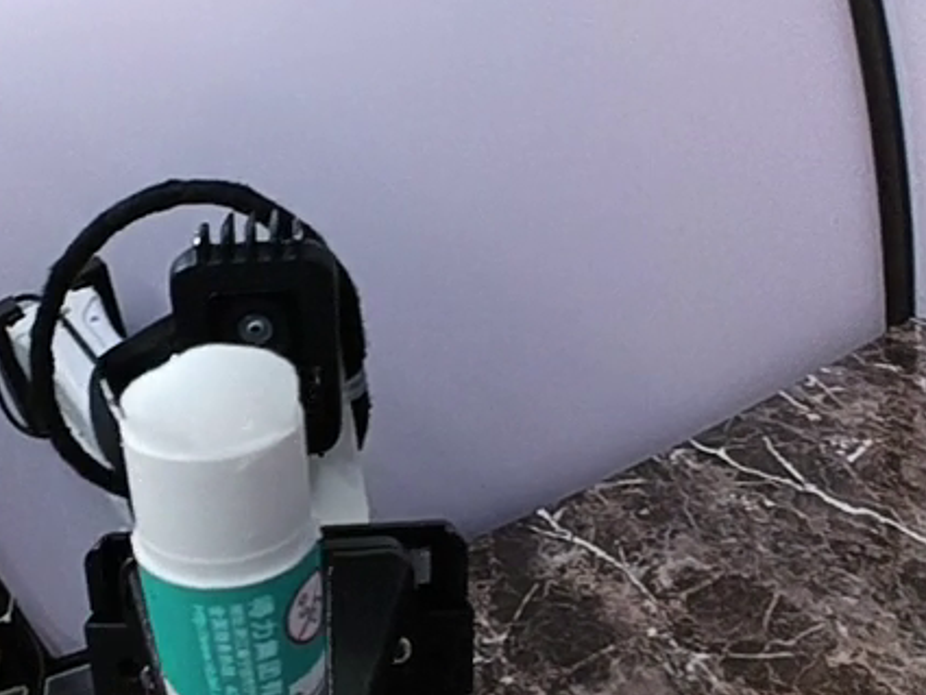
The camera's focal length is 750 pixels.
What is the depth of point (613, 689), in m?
0.44
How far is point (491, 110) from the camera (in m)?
0.56
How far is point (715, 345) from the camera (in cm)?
69.4
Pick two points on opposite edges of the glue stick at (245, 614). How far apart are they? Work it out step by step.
Physical size ≈ 2.2 cm
Endpoints: (154, 627), (325, 603)
Size in the image = √((325 − 154)² + (627 − 603)²) = 173 px
